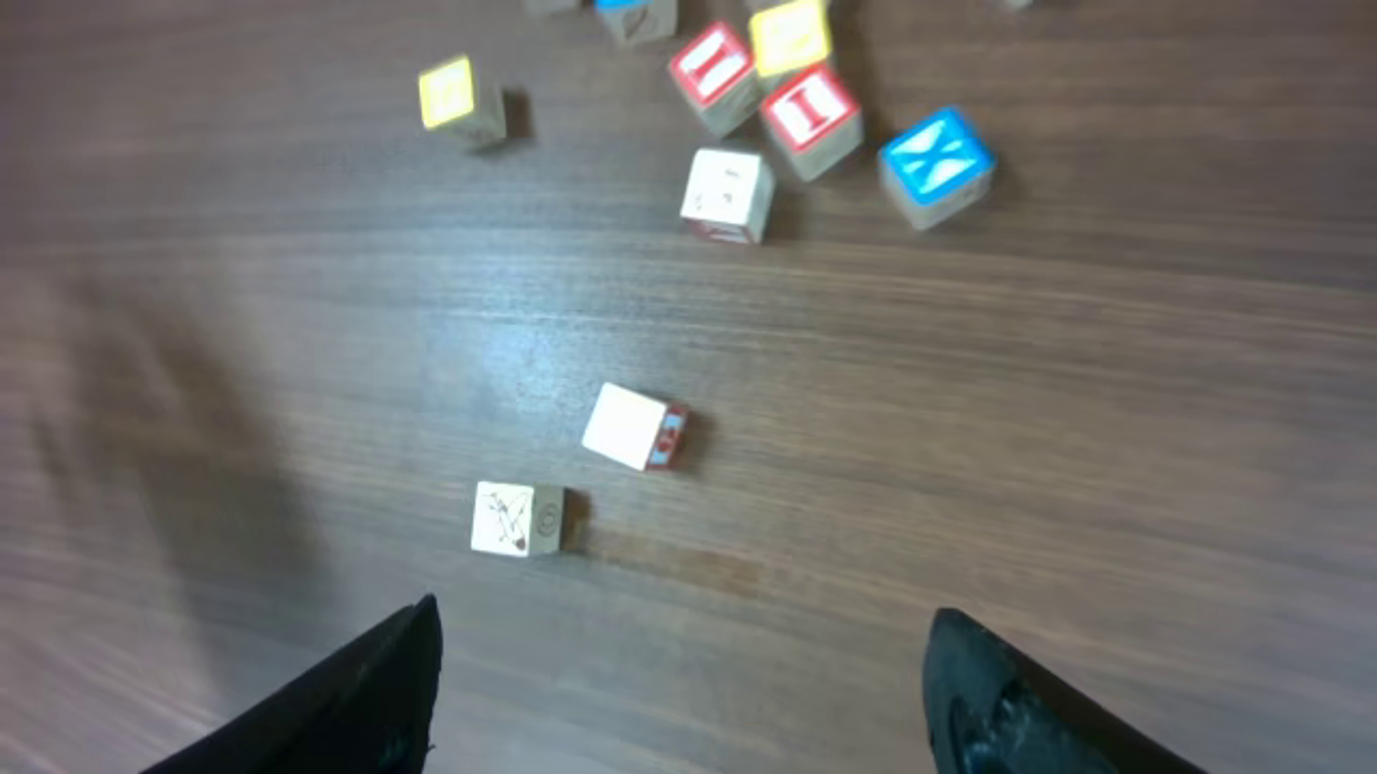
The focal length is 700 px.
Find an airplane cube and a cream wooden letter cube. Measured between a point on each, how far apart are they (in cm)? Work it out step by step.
Airplane cube: pixel (934, 160), depth ≈ 26.7 cm
Cream wooden letter cube: pixel (633, 431), depth ≈ 29.1 cm
Gap in the image plane ≈ 15.8 cm
Depth gap = 29.1 - 26.7 = 2.4 cm
Straight-line distance = √(gap in the image plane² + depth gap²) = √(15.8² + 2.4²) = 16.0 cm
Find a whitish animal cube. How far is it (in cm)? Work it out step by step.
Position in the image: (519, 508)
Opposite edges: (475, 517), (561, 523)
Apparent span = √((561 - 475)² + (523 - 517)²) = 86 px
Actual span ≈ 3.8 cm
Distance from the camera = focal length · actual span / apparent span = 700 · 3.8 / 86 = 30.9 cm
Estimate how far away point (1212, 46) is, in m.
0.269
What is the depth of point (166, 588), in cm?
39.8
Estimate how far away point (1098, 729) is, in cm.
6.2
